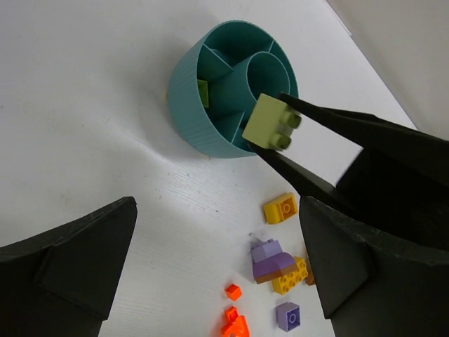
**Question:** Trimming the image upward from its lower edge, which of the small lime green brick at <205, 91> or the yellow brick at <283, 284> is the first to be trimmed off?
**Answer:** the yellow brick

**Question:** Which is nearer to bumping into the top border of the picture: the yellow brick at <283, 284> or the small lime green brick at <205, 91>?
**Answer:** the small lime green brick

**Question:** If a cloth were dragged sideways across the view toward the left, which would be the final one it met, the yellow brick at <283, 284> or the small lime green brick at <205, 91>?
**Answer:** the small lime green brick

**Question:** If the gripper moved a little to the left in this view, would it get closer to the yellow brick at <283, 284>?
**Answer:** no

